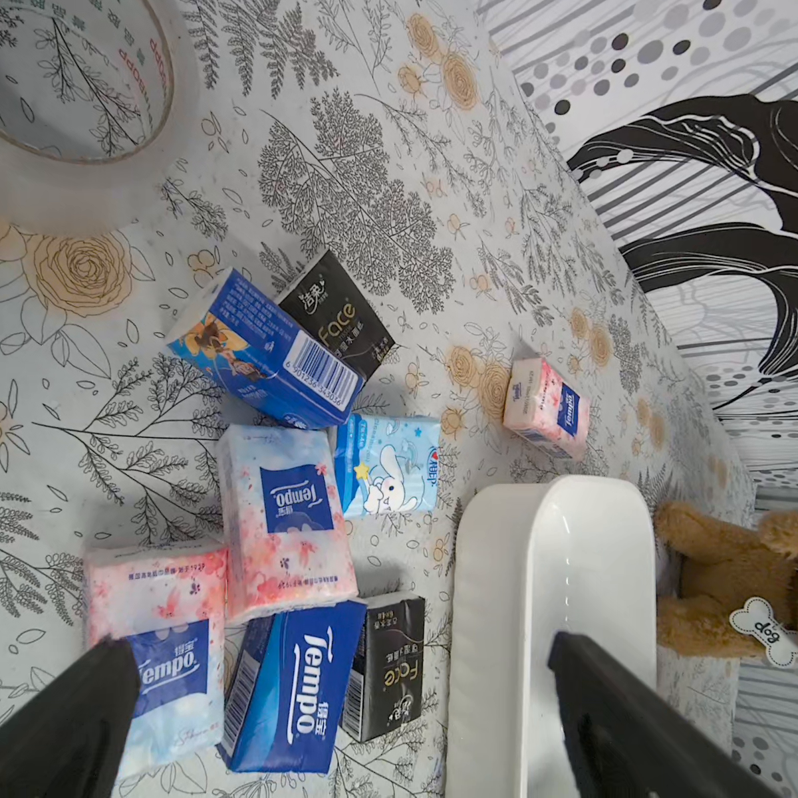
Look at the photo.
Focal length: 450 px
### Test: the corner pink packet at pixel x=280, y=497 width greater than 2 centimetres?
Yes.

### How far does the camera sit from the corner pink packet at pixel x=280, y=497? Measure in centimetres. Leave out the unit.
19.4

